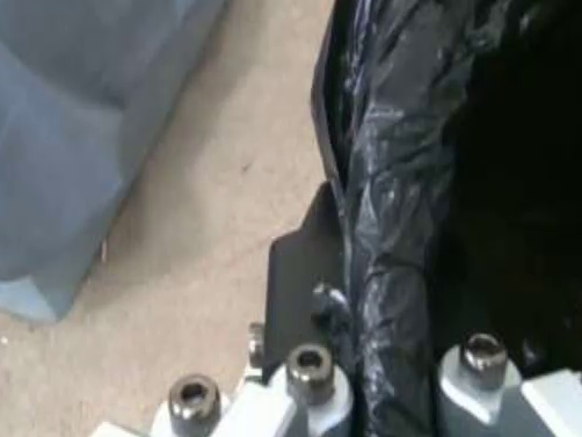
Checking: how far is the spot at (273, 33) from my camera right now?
approx. 31.7in
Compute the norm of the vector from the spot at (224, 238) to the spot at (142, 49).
approx. 6.8in
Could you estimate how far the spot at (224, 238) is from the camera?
approx. 24.6in
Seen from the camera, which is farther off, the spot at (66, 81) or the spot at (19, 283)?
the spot at (19, 283)
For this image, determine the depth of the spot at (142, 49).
approx. 22.6in
